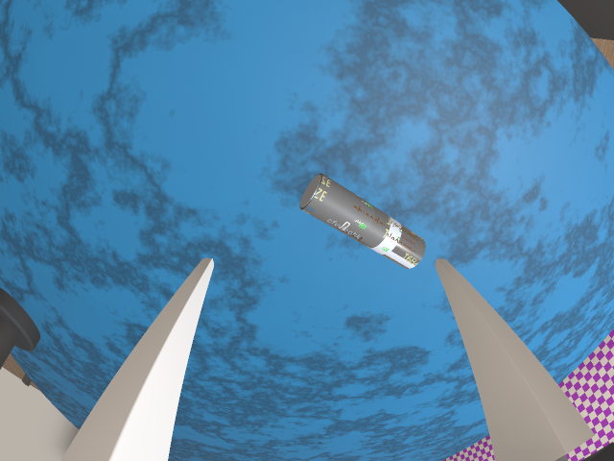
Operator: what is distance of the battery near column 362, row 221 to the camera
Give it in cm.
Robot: 12.1 cm
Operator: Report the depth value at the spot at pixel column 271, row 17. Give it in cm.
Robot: 9.1 cm
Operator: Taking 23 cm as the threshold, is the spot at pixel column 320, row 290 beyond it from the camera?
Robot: No
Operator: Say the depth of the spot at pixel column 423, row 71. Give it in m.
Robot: 0.103 m
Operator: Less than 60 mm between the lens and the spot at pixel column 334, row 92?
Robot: No
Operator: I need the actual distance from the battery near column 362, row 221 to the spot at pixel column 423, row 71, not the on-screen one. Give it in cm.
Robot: 7.3 cm
